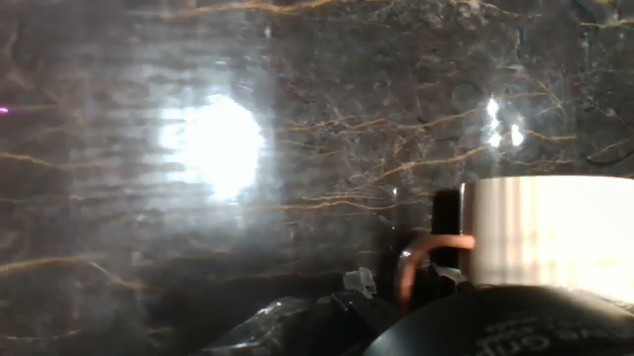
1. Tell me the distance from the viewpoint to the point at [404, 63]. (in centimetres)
24.1 centimetres
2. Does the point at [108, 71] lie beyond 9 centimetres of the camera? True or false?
true
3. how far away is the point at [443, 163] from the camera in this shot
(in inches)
9.6 inches
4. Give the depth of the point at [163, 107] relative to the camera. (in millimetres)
211 millimetres
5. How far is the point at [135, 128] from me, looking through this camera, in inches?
8.2 inches
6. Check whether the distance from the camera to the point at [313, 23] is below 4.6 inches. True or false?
false
